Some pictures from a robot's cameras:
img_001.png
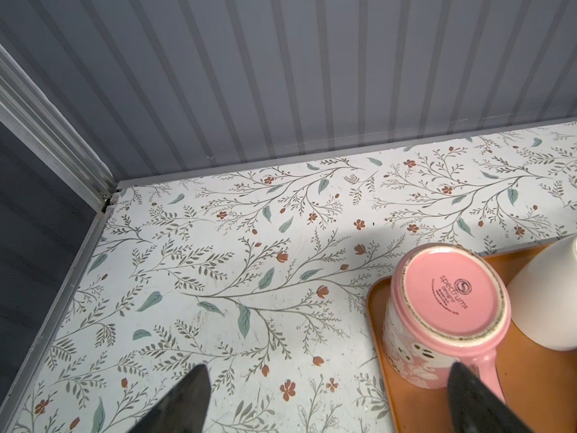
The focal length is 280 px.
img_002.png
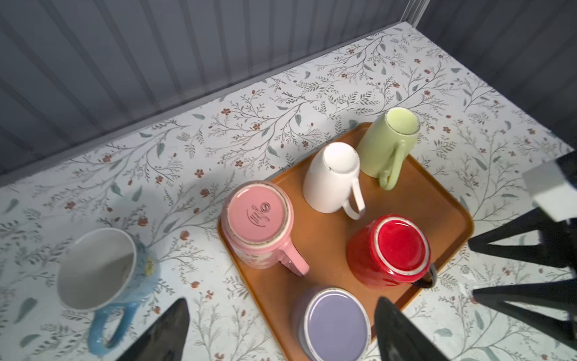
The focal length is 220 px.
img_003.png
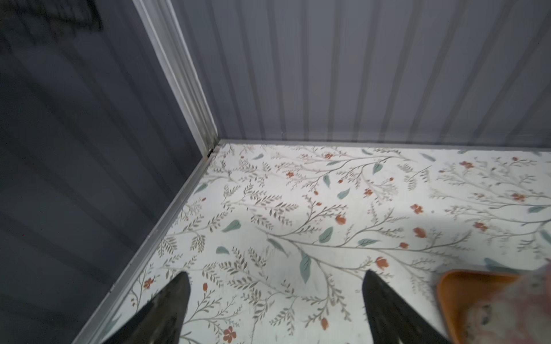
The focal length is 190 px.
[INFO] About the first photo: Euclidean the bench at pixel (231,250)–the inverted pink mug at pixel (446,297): 291 mm
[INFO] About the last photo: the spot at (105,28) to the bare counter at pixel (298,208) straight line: 407 mm
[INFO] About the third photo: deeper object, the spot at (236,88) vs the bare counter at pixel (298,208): The spot at (236,88)
